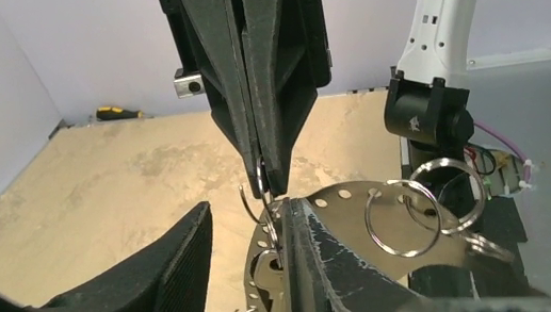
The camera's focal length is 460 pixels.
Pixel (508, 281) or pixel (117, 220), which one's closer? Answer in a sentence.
It looks like pixel (508, 281) is nearer.
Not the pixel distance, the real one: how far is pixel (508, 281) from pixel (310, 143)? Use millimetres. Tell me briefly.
Just about 352mm.
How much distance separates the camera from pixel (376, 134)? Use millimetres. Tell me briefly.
Estimated at 697mm.
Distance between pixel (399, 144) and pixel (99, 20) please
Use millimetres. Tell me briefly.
Around 606mm.
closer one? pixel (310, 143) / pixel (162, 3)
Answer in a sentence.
Pixel (162, 3) sits closer.
